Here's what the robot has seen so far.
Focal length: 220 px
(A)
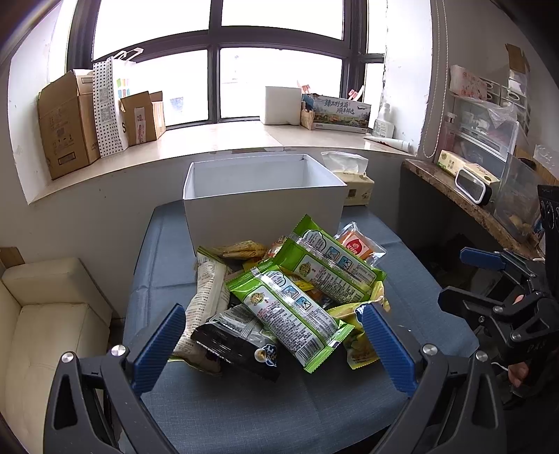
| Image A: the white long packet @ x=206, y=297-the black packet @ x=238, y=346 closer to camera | The black packet |
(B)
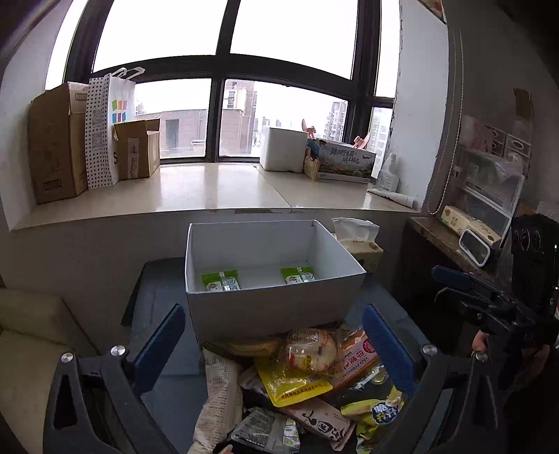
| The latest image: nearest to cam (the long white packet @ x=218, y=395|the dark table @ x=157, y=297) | The long white packet |
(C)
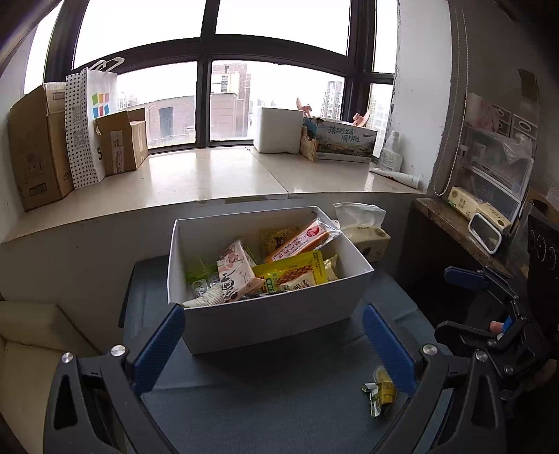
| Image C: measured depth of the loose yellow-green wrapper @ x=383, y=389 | 23.2 cm |
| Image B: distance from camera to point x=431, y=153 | 59.9 cm |
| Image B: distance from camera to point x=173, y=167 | 78.4 cm |
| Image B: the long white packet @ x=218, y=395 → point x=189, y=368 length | 9.4 cm |
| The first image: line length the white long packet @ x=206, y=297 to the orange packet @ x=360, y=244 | 23.7 cm |
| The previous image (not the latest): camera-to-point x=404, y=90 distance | 63.2 cm |
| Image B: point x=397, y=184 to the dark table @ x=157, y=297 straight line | 93.9 cm |
